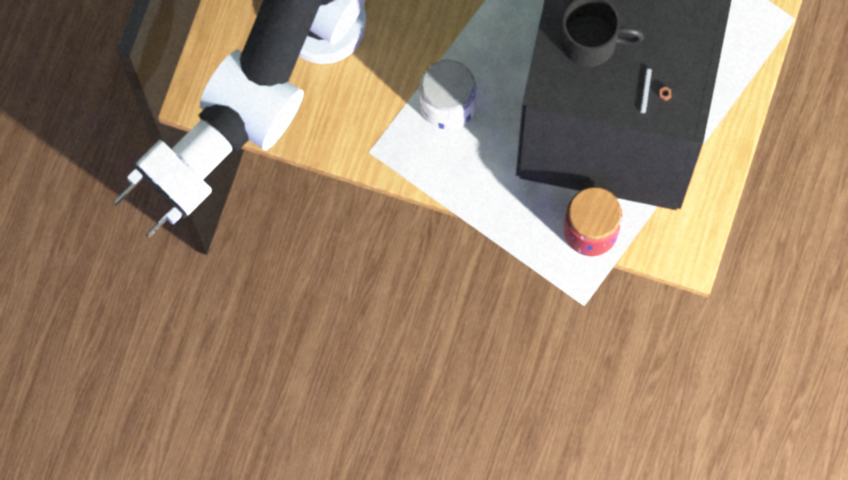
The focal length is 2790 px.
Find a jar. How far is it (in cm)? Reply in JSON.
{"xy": [593, 222], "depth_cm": 417.7}
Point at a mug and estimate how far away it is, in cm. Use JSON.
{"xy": [593, 32], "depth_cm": 394.3}
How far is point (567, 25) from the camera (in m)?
3.94
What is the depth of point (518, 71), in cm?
435.8
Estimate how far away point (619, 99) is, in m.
3.92
